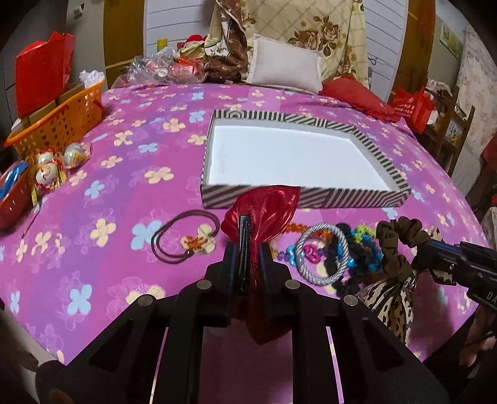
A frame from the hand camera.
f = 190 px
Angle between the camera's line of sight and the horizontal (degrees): 47
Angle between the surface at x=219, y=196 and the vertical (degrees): 2
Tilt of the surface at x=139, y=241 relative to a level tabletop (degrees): 0
